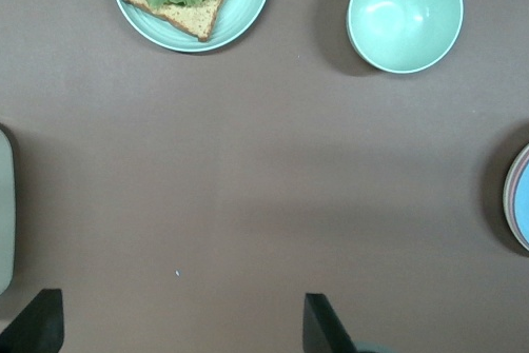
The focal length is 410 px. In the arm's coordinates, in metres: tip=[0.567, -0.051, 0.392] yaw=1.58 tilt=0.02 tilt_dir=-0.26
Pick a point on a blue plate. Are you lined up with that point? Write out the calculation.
Blue plate: at (242, 5)
Going straight down, the gripper lands at: (204, 175)
Error right in the image ≈ 0.054 m
Error up in the image ≈ 0.220 m
Image right, in the arm's axes = (cos(yaw), sin(yaw)) = (cos(1.58), sin(1.58)) = (-0.009, 1.000)
Image up, in the arm's axes = (-sin(yaw), cos(yaw)) = (-1.000, -0.009)
Move = error right * image right + error up * image up = 0.054 * (-0.009, 1.000) + 0.220 * (-1.000, -0.009) = (-0.220, 0.052) m
New position = tip + move = (0.567, -0.051) + (-0.220, 0.052) = (0.347, 0.001) m
Length of the move = sqrt((-0.220)^2 + 0.052^2) = 0.226 m
Lined up (within 0.02 m)? 0.226 >= 0.02, so no
